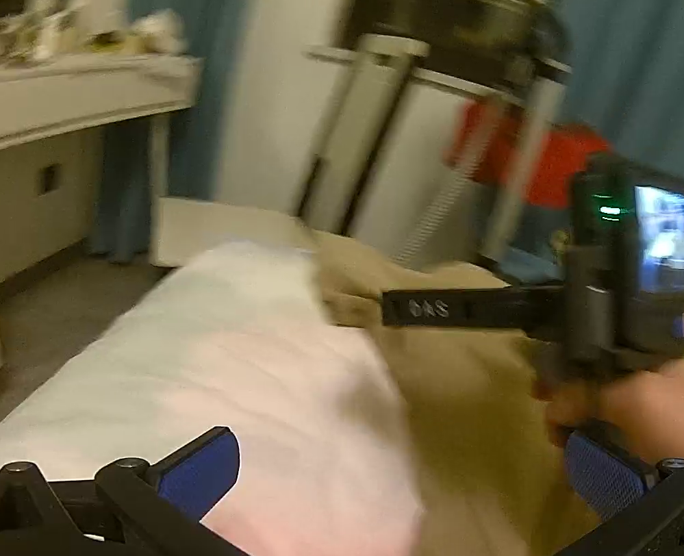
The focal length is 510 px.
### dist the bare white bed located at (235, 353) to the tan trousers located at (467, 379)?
~17.9cm

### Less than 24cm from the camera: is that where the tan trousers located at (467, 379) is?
No

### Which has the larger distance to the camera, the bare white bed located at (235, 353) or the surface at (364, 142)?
Farther: the surface at (364, 142)

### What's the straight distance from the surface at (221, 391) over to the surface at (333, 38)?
About 143.9cm apart.

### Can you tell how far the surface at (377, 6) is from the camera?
That's 152.4cm.

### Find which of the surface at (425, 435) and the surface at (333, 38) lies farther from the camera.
The more distant is the surface at (333, 38).

